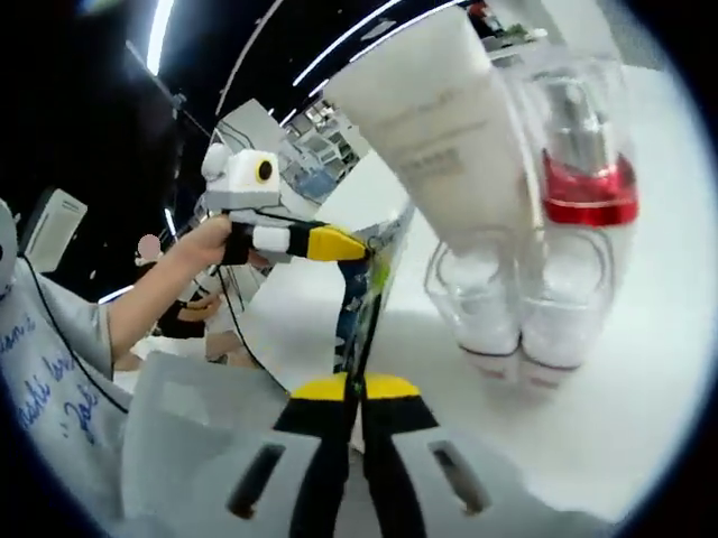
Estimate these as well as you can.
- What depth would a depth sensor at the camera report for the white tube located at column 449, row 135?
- 0.062 metres
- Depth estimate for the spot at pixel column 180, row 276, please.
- 0.227 metres
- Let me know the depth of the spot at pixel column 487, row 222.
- 0.075 metres
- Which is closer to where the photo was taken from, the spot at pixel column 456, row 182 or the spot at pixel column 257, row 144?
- the spot at pixel column 456, row 182
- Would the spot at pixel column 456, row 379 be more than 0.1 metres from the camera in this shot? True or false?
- true
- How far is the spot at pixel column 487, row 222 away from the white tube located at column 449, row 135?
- 0.034 metres
